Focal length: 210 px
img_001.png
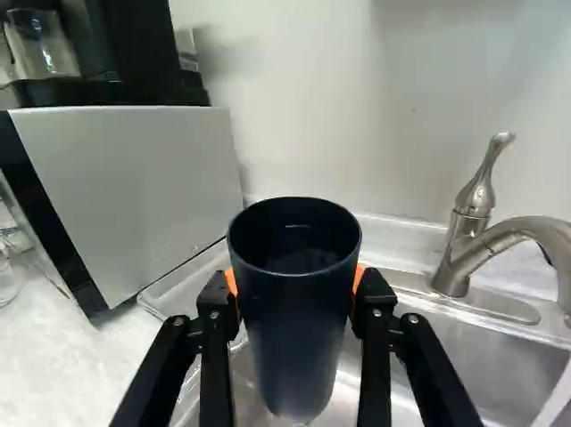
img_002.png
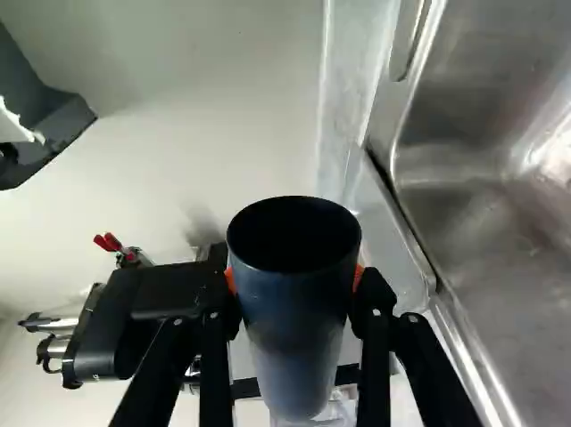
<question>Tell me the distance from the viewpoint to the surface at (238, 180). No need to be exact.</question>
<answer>550 millimeters.</answer>
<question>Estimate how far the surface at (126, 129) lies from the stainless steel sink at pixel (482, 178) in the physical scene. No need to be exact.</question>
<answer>652 millimeters.</answer>
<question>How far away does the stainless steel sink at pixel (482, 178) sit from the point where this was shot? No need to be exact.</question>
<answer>330 millimeters.</answer>
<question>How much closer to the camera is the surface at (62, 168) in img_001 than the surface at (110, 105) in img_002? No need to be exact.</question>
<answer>129 millimeters.</answer>
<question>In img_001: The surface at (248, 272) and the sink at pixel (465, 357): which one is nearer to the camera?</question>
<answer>The surface at (248, 272).</answer>
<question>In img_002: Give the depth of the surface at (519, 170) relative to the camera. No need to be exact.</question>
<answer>315 millimeters.</answer>
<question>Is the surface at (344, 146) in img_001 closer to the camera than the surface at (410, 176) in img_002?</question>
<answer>No.</answer>
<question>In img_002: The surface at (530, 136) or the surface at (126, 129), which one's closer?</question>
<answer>The surface at (530, 136).</answer>
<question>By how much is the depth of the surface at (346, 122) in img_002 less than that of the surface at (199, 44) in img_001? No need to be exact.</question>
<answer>94 millimeters.</answer>
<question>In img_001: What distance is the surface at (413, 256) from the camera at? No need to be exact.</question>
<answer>458 millimeters.</answer>
